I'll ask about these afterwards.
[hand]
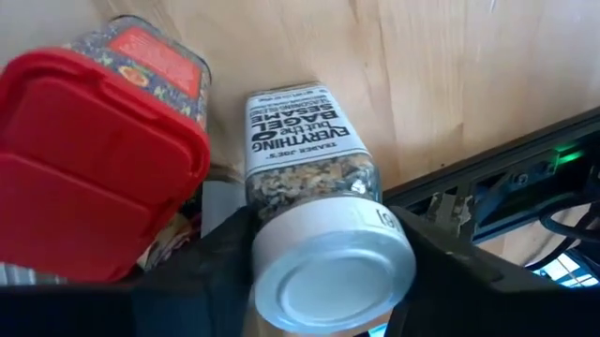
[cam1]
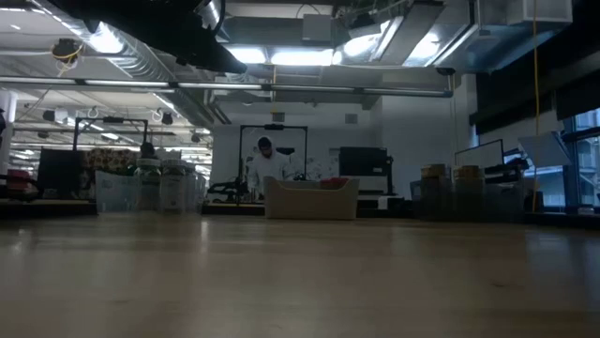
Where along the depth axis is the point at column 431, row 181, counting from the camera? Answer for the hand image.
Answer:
0.22 m
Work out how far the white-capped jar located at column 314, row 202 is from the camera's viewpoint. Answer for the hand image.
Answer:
0.08 m
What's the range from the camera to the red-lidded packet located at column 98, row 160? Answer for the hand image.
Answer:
0.08 m
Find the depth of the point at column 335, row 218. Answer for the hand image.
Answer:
0.08 m
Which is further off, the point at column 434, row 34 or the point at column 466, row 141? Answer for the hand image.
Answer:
The point at column 466, row 141
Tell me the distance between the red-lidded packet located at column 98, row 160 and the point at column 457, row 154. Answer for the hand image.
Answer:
0.22 m
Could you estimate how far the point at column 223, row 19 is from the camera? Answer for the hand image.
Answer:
0.14 m
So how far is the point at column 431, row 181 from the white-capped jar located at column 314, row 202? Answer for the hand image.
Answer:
0.16 m
